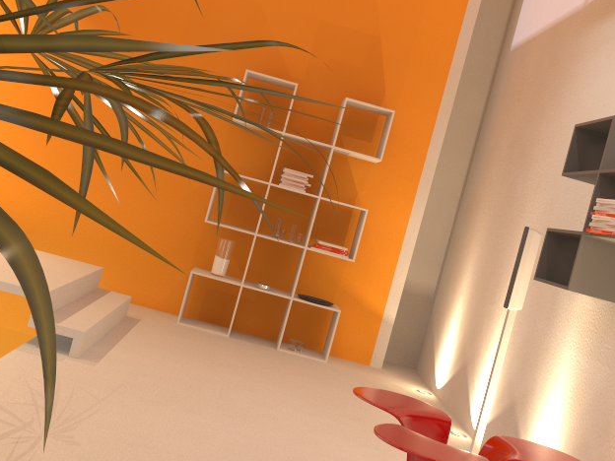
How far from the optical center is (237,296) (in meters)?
7.06

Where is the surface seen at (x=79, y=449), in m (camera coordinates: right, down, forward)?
(-0.86, 0.82, 3.33)

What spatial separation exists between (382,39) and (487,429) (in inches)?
131

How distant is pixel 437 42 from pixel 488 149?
0.97m

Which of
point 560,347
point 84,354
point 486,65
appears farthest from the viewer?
point 486,65

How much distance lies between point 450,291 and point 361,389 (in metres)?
3.53

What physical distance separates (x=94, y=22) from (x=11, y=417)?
421cm

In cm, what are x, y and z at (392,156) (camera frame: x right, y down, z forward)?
(69, -61, 708)

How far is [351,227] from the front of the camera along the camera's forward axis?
23.2 feet

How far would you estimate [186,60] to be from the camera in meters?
6.97

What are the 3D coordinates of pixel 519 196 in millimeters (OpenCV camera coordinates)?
(1406, -226, 5765)

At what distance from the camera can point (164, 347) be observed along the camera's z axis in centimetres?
565

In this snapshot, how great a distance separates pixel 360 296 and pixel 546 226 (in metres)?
2.32

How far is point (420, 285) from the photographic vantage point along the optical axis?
25.0 feet

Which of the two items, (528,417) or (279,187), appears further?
(279,187)

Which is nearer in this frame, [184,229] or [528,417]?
[528,417]

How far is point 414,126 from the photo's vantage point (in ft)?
23.2

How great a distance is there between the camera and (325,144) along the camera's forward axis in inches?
262

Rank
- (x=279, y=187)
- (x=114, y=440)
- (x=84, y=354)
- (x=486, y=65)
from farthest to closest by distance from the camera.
(x=486, y=65), (x=279, y=187), (x=84, y=354), (x=114, y=440)

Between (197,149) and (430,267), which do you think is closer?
(197,149)

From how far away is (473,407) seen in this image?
18.3 ft

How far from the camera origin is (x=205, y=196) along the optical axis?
23.0ft

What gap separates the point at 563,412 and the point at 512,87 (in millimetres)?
3251
